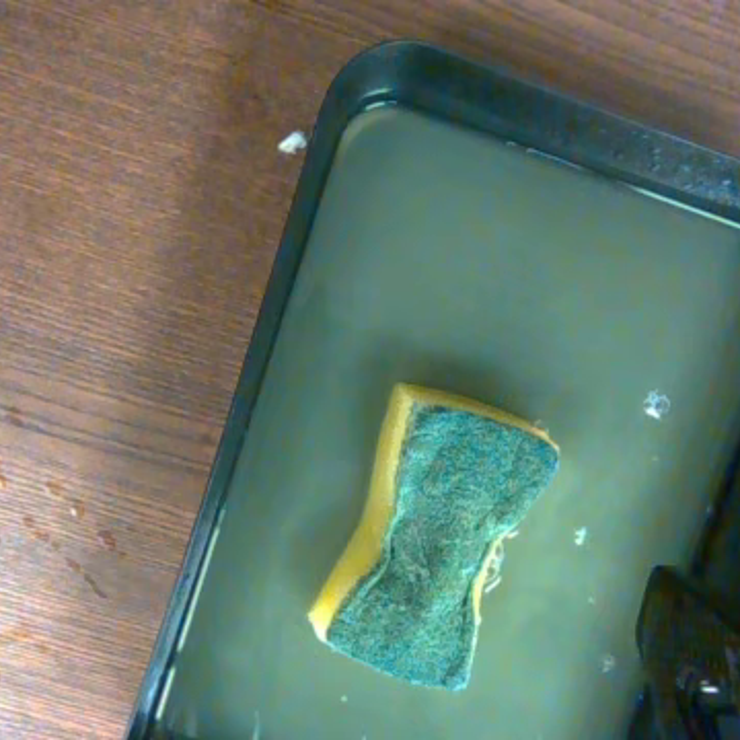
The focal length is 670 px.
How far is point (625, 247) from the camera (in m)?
0.24
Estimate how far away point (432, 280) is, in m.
0.24
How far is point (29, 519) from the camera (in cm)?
24.2
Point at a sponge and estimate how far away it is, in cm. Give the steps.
Position in the image: (467, 459)
Endpoints: (384, 670), (483, 406)
Apparent size = sqrt((483 - 384)^2 + (670 - 406)^2) = 282 px
Actual size ≈ 9.4 cm
Distance = focal length * actual size / apparent size = 670 * 9.4 / 282 = 22.3 cm
